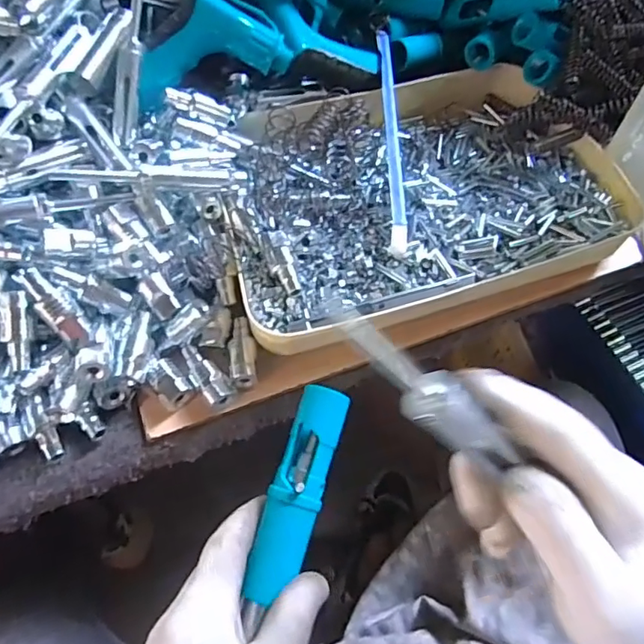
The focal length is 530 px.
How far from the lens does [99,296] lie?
1.205 ft

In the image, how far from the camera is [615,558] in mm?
208

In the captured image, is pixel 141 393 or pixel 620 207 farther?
pixel 620 207

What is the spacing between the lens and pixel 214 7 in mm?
384

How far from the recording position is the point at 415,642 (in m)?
0.491

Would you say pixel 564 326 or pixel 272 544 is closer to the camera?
pixel 272 544

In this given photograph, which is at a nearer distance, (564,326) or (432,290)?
(432,290)

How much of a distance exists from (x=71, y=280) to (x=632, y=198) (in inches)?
16.87

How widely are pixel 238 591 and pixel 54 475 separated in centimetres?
15.9

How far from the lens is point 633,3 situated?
0.435 m

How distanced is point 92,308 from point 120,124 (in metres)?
0.140

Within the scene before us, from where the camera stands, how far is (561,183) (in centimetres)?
44.5

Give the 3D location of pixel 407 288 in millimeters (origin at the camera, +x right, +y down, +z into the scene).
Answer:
(62, -25, 381)

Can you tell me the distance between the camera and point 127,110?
0.386 m

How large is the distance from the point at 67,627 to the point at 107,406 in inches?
8.90

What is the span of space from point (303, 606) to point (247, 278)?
207 mm

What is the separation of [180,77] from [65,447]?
0.932 ft

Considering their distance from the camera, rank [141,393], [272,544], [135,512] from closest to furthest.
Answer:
[272,544], [141,393], [135,512]

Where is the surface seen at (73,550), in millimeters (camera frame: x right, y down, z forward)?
(-357, 325, 787)

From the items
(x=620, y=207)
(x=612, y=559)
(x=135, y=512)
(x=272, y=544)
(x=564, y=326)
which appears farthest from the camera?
(x=135, y=512)

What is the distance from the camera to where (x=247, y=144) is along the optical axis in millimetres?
427

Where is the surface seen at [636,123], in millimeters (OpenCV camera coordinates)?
(245, -154, 401)

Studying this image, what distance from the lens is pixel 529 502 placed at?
210mm
